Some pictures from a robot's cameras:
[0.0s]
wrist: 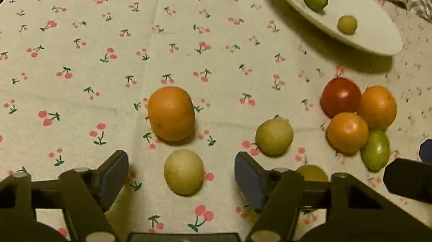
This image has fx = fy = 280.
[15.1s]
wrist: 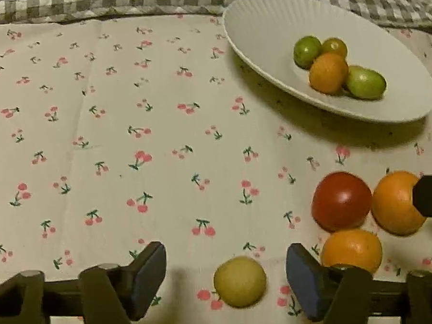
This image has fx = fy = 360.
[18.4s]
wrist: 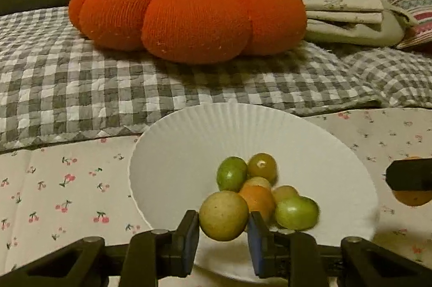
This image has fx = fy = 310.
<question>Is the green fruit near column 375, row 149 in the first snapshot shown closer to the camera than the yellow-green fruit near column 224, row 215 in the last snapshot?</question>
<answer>Nope</answer>
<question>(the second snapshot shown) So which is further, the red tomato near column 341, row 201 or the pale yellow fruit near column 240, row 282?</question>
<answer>The red tomato</answer>
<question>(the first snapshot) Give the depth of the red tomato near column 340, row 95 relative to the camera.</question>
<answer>212 mm</answer>
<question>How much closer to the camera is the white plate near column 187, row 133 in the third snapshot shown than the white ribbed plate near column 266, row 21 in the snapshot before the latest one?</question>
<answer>47 mm</answer>
